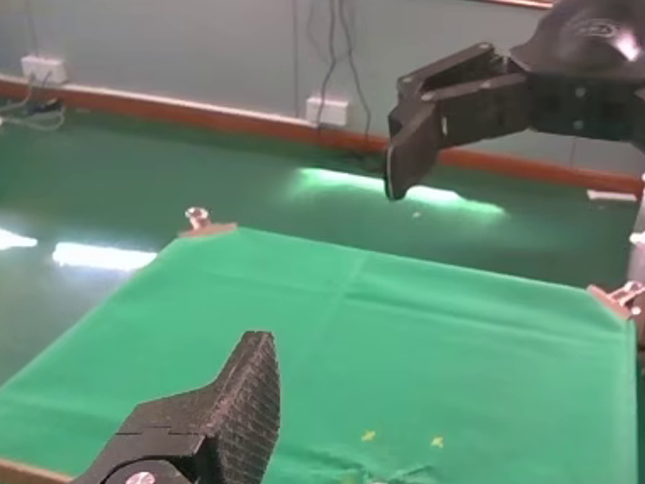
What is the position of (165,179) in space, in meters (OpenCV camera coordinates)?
(-0.574, -0.230, 3.014)

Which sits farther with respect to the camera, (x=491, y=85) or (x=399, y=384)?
(x=399, y=384)

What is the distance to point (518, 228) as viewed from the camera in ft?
8.56

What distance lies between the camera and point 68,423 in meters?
0.71

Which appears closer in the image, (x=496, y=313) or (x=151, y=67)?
(x=496, y=313)

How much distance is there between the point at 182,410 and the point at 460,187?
284.5 centimetres

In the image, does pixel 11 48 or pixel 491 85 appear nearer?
pixel 491 85

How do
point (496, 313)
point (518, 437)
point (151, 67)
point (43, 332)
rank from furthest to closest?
point (151, 67) → point (43, 332) → point (496, 313) → point (518, 437)

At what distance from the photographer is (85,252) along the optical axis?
8.292ft

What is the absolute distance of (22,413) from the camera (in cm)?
73.1

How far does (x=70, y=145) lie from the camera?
3.32m

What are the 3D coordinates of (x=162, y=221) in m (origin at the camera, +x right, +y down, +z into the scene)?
(-0.531, -0.063, 2.708)

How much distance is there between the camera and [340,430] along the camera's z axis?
2.244ft

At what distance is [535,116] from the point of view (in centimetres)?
33.0

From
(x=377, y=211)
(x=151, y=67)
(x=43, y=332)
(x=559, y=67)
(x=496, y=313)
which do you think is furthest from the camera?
(x=151, y=67)

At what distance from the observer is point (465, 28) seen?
282.0cm

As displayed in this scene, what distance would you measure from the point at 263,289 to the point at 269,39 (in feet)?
7.90

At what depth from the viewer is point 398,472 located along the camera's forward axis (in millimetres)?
631

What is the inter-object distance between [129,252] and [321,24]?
3.909ft

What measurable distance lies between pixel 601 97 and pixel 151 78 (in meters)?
3.30

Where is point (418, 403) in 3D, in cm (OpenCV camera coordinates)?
(9.3, 15.7, 70.9)

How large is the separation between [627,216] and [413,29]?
3.560 feet

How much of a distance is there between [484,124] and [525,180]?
275.6cm
